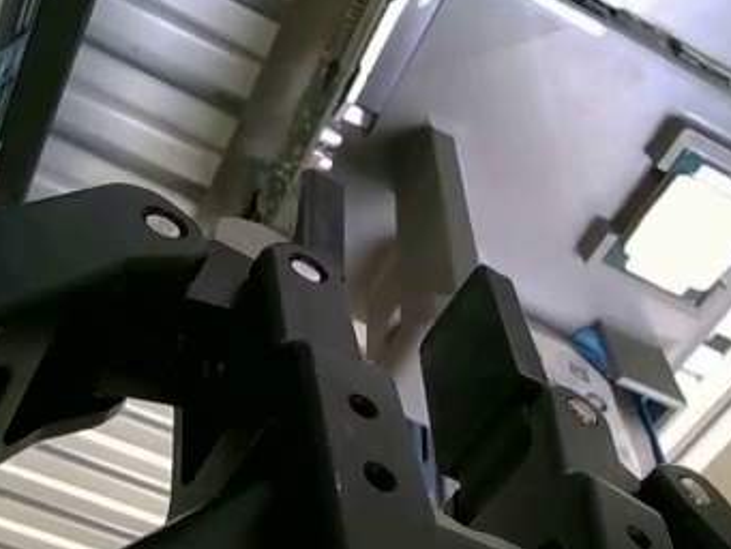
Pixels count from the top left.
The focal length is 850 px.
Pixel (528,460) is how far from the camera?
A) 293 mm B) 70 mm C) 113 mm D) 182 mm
C
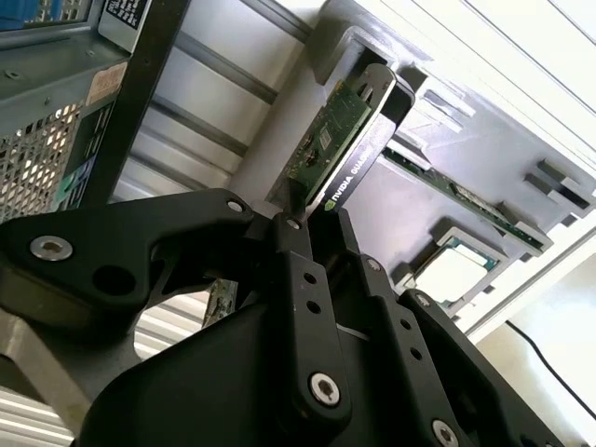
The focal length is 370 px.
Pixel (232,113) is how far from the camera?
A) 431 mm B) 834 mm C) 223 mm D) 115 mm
C
